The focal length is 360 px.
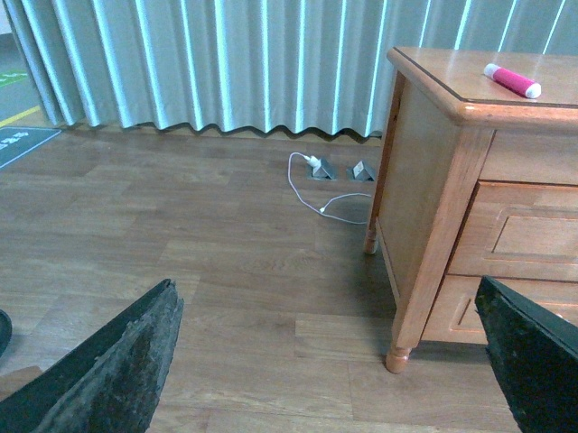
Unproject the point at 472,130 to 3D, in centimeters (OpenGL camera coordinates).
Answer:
(20.5, 10.2, -39.8)

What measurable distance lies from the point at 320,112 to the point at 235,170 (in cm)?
53.8

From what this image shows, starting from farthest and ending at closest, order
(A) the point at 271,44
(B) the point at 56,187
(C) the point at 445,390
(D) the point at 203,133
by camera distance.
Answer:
(D) the point at 203,133 → (A) the point at 271,44 → (B) the point at 56,187 → (C) the point at 445,390

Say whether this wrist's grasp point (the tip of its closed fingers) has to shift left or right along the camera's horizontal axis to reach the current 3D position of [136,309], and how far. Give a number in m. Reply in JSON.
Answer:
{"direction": "left", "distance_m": 0.045}

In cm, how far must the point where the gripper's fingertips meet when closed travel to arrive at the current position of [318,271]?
84.8

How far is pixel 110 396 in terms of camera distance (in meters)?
0.067

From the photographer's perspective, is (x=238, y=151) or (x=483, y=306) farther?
(x=238, y=151)

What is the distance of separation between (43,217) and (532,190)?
125.1cm

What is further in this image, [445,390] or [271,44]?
[271,44]

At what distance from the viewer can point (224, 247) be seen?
3.321ft

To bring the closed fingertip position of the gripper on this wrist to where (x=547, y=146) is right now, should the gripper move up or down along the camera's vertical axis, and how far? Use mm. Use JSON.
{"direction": "up", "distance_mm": 105}

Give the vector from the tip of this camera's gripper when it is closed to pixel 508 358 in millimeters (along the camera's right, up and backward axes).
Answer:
(42, -14, 17)

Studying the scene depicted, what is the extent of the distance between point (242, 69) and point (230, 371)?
1298mm

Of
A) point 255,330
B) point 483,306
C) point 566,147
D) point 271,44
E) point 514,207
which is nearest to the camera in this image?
point 483,306

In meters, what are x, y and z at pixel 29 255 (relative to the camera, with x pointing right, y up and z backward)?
(-0.697, -0.092, -0.960)

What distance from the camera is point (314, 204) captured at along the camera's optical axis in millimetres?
1221

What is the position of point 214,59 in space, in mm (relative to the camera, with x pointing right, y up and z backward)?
(-314, 686, -1520)

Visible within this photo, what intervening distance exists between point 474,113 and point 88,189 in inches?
49.48

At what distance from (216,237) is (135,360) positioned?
0.988 metres

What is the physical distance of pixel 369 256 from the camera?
996 mm

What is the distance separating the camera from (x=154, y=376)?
0.277 ft

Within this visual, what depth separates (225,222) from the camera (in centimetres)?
111.5

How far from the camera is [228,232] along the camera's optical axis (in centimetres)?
107.0

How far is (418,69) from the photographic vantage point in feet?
1.758

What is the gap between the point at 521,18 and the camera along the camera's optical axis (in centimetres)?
131.2

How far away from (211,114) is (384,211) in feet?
3.697

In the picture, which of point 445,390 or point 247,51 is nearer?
point 445,390
